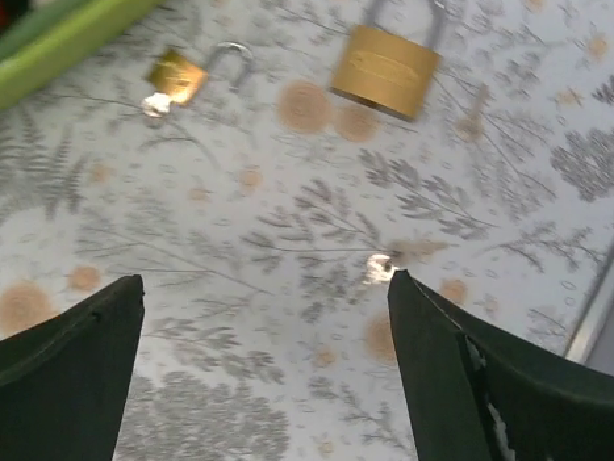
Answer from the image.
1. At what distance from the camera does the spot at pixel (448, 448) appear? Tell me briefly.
Looks like 0.104 m.
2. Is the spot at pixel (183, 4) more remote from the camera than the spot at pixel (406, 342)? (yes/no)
Yes.
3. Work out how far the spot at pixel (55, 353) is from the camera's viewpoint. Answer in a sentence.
Its depth is about 0.088 m.
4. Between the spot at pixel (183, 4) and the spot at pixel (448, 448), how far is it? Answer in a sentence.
That's roughly 0.374 m.
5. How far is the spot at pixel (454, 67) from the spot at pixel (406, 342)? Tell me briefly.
About 0.304 m apart.
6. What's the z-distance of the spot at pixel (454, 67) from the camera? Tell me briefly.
Approximately 0.386 m.
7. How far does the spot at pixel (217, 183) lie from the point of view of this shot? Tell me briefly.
0.383 m or so.
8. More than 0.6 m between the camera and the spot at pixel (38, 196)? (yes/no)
No.
